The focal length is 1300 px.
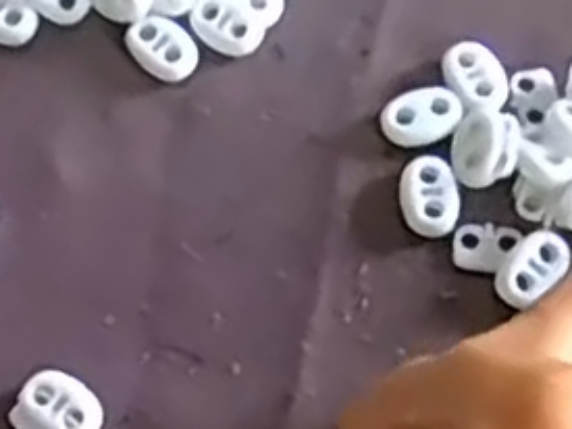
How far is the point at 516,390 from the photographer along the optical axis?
252mm

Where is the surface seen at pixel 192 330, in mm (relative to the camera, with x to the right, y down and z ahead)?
(-24, 30, 340)

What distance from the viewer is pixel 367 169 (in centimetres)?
35.5

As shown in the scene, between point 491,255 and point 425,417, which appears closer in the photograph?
point 425,417

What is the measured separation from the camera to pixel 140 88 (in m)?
0.37

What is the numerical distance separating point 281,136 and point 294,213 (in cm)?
2.4

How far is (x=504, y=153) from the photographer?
34.6cm

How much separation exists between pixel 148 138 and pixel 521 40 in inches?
4.27

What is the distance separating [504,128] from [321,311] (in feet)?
0.23

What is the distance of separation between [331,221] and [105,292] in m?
0.06

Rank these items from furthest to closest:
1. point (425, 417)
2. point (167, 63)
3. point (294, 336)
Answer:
point (167, 63) > point (294, 336) > point (425, 417)

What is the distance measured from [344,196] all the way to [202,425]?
0.07 meters

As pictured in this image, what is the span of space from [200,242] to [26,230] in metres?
0.05

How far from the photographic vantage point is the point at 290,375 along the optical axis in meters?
0.33

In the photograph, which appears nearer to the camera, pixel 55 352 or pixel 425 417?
pixel 425 417

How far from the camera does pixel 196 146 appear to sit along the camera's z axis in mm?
362

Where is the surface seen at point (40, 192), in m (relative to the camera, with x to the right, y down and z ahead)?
(-0.067, -0.006, 0.359)

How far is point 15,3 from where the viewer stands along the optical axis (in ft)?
1.24

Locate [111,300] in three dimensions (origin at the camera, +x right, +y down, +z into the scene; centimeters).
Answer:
(-4.6, 2.3, 34.5)

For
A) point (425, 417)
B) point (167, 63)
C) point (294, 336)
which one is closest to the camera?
point (425, 417)

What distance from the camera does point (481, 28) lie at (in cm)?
37.0

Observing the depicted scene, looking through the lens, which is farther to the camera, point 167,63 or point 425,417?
point 167,63

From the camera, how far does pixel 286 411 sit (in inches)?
12.96
